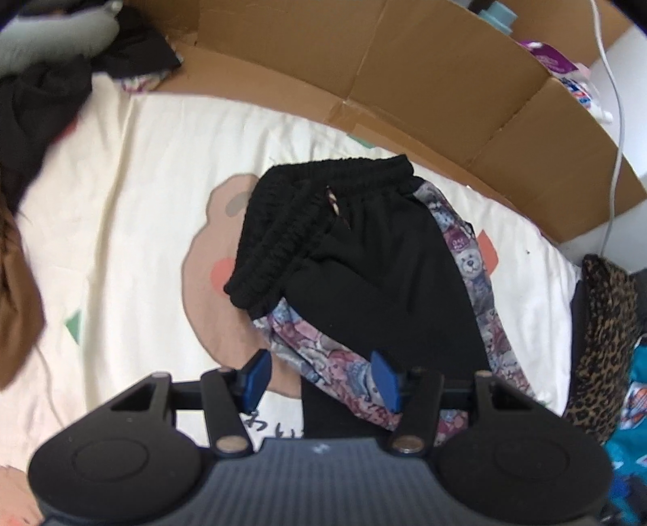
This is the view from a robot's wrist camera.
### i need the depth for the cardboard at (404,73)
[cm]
32.3 cm

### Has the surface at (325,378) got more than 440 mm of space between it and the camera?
no

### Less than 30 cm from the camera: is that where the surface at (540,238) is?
no

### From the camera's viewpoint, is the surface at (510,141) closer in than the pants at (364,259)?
no

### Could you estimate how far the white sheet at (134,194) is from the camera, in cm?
26.6 cm

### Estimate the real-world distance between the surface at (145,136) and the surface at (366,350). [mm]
338 mm

